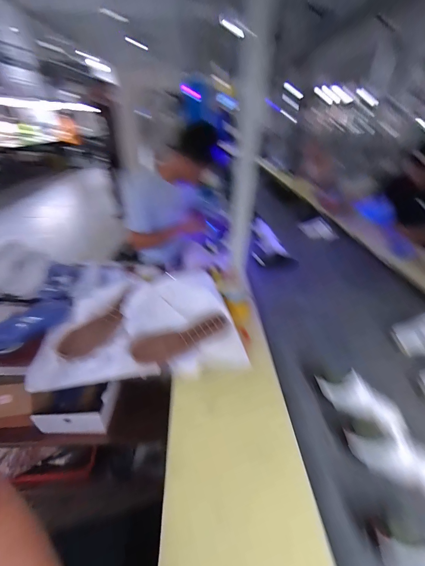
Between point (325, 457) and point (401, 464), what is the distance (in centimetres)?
14.7

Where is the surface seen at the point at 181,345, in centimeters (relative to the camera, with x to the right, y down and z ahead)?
(-8.4, 17.0, 71.8)

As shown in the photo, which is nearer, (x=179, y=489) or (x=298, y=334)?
(x=179, y=489)

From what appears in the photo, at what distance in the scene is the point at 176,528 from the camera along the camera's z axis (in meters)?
0.57

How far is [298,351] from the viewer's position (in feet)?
3.50

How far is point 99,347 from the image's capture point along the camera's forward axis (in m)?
0.70

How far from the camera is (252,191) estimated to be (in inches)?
101.36

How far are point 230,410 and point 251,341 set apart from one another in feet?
0.69

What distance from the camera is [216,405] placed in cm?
73.1

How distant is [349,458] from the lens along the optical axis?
0.57m

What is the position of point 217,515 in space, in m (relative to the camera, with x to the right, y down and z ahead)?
(0.011, 0.516, 0.582)

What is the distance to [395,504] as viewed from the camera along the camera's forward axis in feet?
1.63

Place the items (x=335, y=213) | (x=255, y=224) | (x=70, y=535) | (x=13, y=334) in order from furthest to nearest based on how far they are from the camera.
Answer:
(x=335, y=213) > (x=255, y=224) > (x=13, y=334) > (x=70, y=535)

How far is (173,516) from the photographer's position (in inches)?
23.01

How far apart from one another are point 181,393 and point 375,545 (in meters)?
0.48

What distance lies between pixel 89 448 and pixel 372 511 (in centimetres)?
93.1

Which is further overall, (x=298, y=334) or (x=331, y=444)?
(x=298, y=334)

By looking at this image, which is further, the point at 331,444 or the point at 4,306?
the point at 4,306

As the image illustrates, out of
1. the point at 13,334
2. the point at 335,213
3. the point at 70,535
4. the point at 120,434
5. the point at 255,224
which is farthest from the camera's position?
the point at 335,213

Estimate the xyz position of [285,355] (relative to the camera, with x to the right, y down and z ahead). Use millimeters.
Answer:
(300, 300, 1086)

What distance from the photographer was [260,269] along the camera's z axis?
1.27 m

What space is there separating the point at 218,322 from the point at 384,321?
0.66m

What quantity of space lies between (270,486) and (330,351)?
55.8cm
